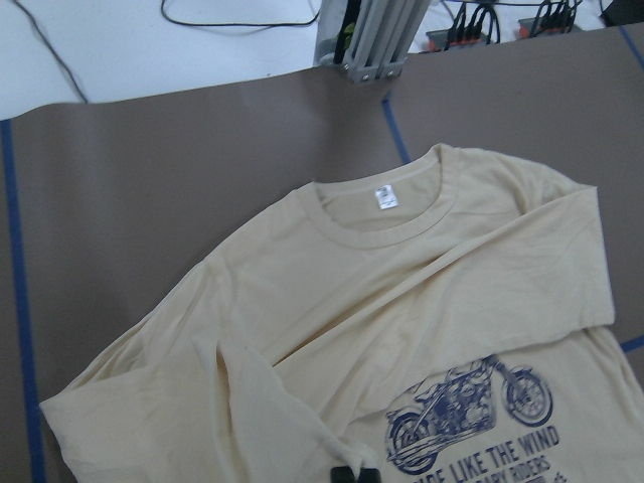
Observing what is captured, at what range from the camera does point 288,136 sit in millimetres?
516

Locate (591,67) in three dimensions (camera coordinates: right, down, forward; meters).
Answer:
(0.366, -0.240, 0.635)

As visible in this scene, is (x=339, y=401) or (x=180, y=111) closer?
(x=339, y=401)

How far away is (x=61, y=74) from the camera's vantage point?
0.619 m

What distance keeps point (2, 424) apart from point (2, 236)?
165 millimetres

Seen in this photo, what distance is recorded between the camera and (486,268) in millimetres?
495

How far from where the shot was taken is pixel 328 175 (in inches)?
19.94

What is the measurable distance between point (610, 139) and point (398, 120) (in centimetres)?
27.9

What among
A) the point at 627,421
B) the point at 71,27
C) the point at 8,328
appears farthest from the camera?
the point at 71,27

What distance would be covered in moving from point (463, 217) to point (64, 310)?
404 mm

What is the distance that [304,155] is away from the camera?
0.511 m

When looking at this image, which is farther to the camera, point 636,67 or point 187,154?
point 636,67

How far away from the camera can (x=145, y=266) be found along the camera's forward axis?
0.438 m

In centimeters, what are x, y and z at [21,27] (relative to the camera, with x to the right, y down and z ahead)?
(-41.2, -29.7, 63.6)

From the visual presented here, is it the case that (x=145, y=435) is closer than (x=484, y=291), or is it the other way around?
(x=145, y=435)

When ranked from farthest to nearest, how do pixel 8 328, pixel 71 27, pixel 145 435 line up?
1. pixel 71 27
2. pixel 8 328
3. pixel 145 435

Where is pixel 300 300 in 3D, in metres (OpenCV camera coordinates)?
(-0.021, 0.054, 0.450)

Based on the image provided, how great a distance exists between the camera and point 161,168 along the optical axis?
478 mm

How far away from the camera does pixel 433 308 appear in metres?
0.468

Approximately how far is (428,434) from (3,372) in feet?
1.205

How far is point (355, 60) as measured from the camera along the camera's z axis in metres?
0.523

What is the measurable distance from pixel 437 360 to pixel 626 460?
20.0 cm

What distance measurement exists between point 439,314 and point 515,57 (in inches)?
14.86
